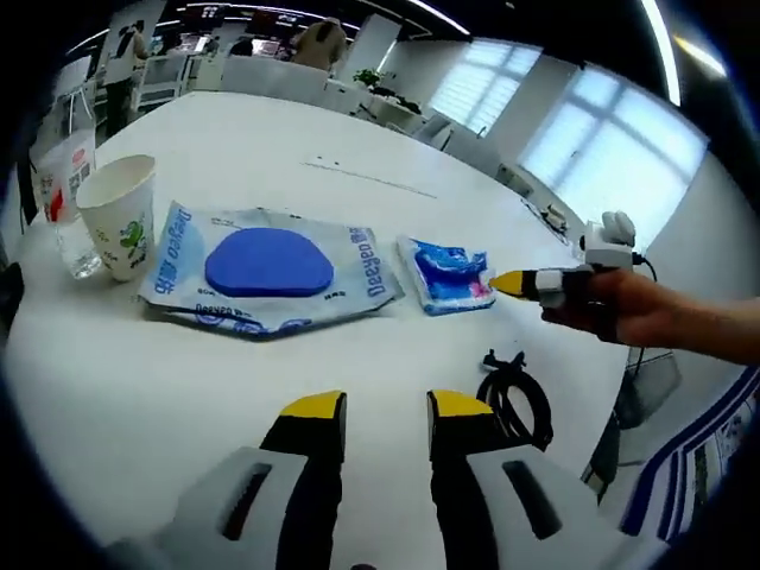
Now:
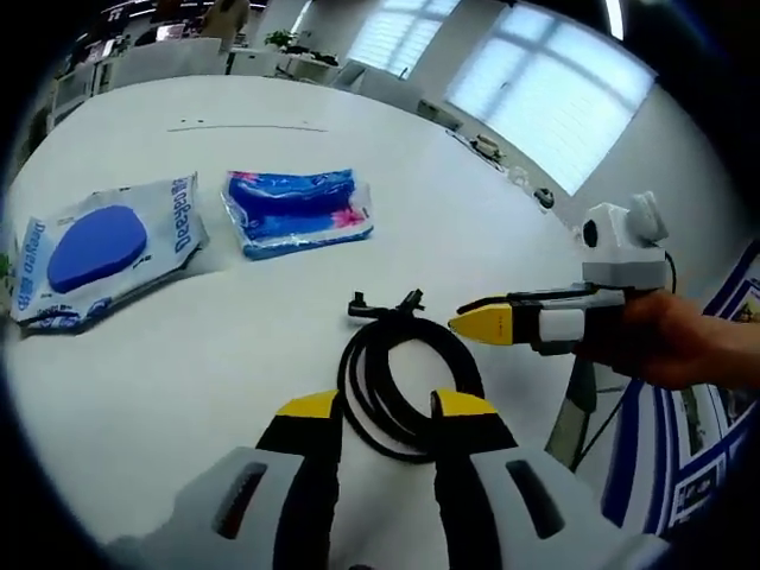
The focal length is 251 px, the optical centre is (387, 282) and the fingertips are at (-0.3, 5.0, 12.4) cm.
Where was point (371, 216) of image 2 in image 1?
[493, 291]
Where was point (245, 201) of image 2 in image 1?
[423, 268]
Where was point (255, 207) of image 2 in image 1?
[428, 274]
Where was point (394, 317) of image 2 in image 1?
[509, 368]
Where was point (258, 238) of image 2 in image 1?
[433, 299]
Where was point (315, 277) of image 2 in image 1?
[465, 334]
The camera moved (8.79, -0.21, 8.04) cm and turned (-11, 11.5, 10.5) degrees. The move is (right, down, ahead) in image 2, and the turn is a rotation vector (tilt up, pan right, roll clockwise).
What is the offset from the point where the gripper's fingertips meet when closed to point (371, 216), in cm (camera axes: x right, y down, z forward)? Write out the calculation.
In image 1: (493, 291)
Lens distortion: too large to triangulate
Estimated depth ≈ 24.8 cm
Right of the camera ≈ -1.7 cm
Down from the camera ≈ -6.7 cm
From the fingertips = (right, down, depth) − fingertips = (-1.7, -6.7, 24.8) − (-0.3, 5.0, 12.4) = (-1.4, -11.7, 12.4) cm
Between the fingers? no
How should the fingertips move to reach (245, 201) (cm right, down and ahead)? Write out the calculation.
In image 1: (423, 268)
Lens distortion: too large to triangulate
Estimated depth ≈ 16.6 cm
Right of the camera ≈ -11.1 cm
Down from the camera ≈ -6.4 cm
From the fingertips = (right, down, depth) − fingertips = (-11.1, -6.4, 16.6) − (-0.3, 5.0, 12.4) = (-10.8, -11.4, 4.2) cm
Between the fingers? no
